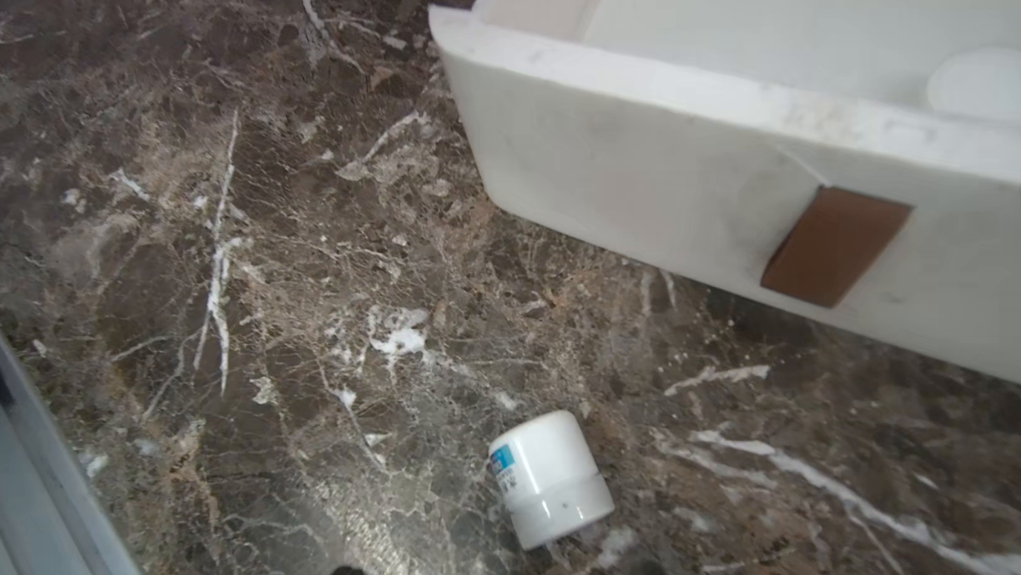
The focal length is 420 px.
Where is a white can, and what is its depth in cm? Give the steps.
Pixel: (542, 464)
Opposite edges: (503, 497), (593, 458)
Apparent span = sqrt((593 - 503)**2 + (497 - 458)**2) = 98 px
Actual span ~ 3.2 cm
Distance from the camera = focal length * actual span / apparent span = 420 * 3.2 / 98 = 13.7 cm
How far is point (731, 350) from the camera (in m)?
0.162
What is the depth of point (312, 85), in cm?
25.6
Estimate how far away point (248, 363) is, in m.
0.209
